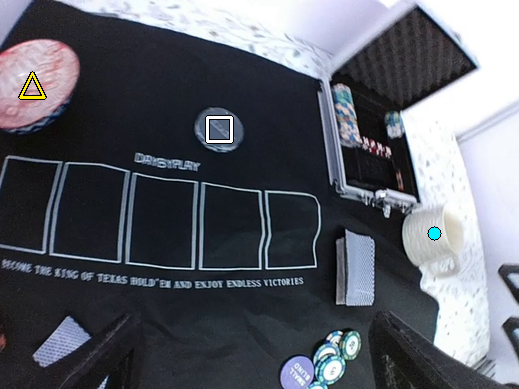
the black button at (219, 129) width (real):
2.5 in
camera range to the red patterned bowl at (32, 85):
7.8 in
